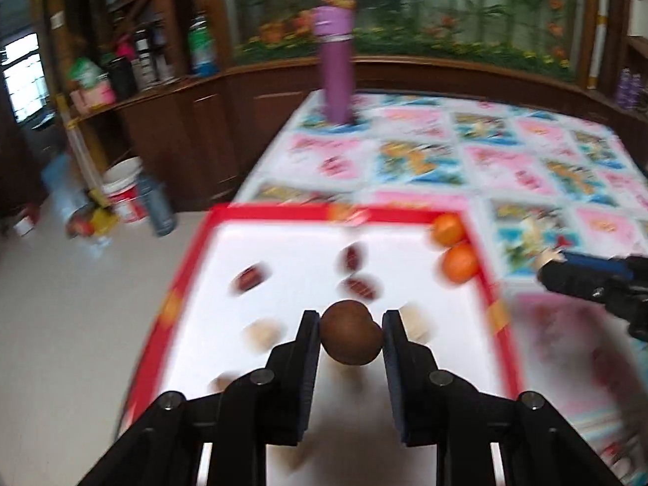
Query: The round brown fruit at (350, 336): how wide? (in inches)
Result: about 0.8 inches
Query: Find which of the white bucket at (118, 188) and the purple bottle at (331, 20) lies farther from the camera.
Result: the white bucket
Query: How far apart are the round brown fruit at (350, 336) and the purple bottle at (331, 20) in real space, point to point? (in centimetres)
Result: about 48.4 centimetres
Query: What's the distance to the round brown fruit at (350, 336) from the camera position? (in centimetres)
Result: about 10.4 centimetres
